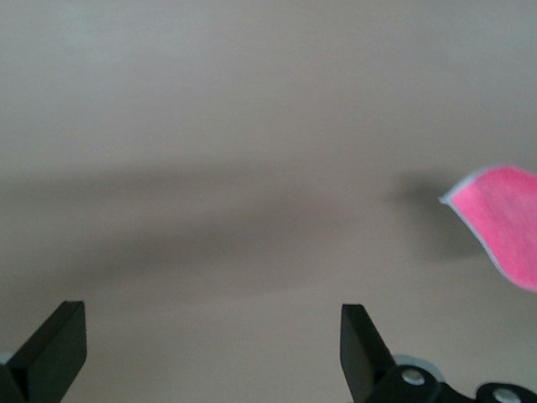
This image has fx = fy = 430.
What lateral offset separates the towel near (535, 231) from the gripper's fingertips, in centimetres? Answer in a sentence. Lining my fingers up with the towel near (535, 231) takes a sideways move of 31.1 cm to the right.
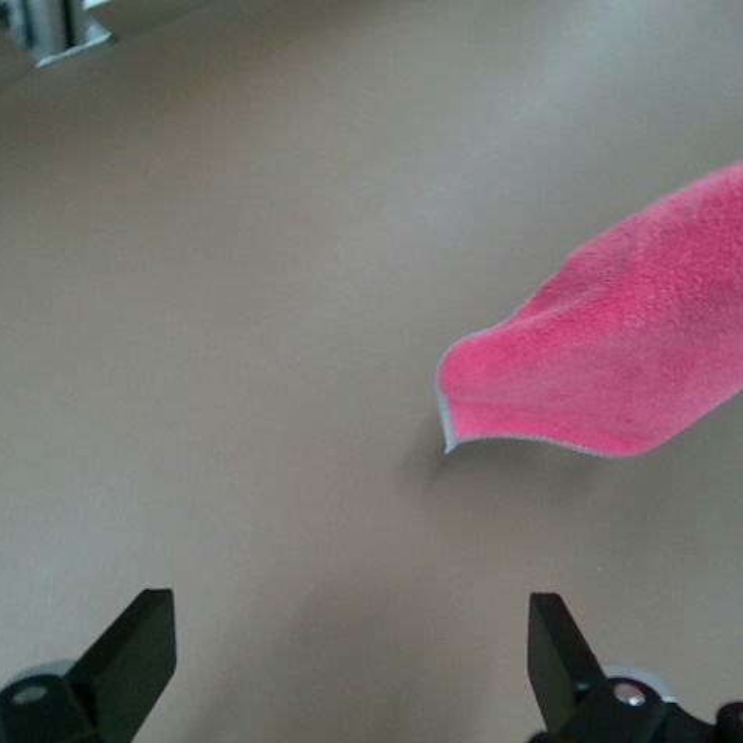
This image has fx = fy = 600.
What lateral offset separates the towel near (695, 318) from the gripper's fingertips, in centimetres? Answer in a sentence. Lining my fingers up with the towel near (695, 318) takes a sideways move of 14.2 cm to the right.
